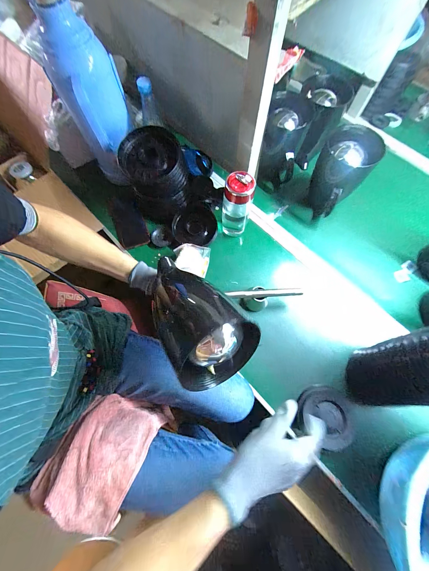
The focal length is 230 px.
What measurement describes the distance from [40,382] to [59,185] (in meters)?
0.582

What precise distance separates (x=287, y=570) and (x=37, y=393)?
64.5 cm

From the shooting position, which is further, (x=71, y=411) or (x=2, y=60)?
(x=2, y=60)

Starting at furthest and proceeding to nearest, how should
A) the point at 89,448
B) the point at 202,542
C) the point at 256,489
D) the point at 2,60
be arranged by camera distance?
1. the point at 2,60
2. the point at 89,448
3. the point at 256,489
4. the point at 202,542

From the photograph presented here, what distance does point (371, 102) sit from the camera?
2.734ft

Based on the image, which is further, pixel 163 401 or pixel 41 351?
pixel 163 401

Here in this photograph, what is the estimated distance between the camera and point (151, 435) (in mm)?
439

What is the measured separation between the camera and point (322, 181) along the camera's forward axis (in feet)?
2.000

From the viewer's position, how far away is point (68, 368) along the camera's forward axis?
1.290 feet

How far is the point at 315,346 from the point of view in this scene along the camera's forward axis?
1.847ft

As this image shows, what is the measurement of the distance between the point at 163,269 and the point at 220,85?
19.39 inches

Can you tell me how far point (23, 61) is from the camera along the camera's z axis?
1.829 ft

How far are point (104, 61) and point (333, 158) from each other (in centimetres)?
53.5

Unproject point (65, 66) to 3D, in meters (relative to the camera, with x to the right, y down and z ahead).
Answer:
(-0.280, -0.414, 0.430)

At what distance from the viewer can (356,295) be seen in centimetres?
63.5

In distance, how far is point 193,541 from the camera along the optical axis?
0.255 meters

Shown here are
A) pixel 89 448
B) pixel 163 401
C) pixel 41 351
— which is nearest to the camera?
pixel 41 351

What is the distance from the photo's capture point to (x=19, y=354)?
0.289 meters

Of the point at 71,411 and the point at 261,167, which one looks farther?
the point at 261,167

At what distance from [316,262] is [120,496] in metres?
0.655

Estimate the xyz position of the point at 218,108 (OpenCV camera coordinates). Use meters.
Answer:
(0.012, -0.506, 0.651)

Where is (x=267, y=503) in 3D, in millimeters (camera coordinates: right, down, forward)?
(135, 559, 582)

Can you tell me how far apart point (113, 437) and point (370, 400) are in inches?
20.75
